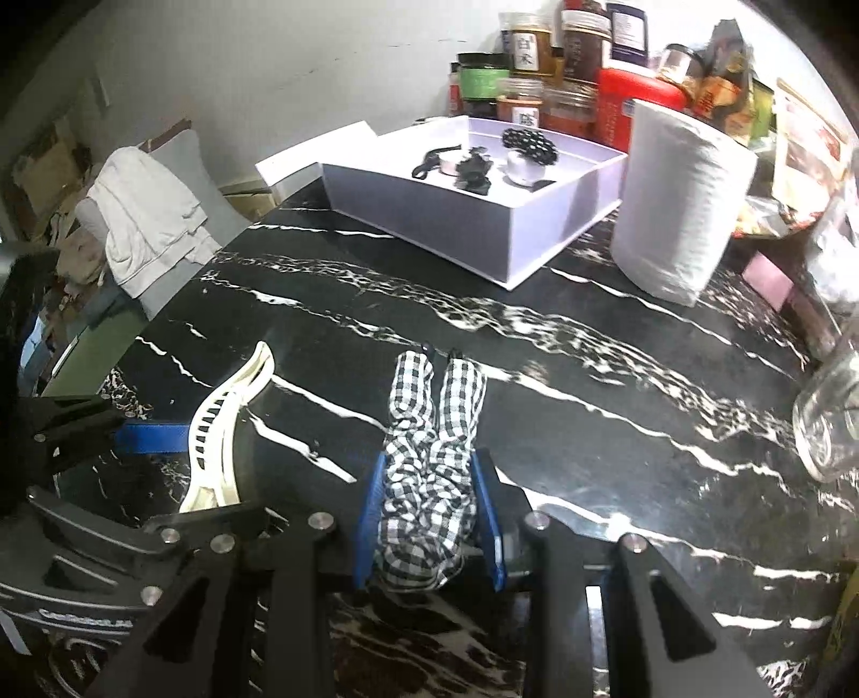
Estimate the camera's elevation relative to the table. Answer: 0.141 meters
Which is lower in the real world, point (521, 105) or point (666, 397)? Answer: Point (666, 397)
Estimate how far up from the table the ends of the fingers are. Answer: 0.016 meters
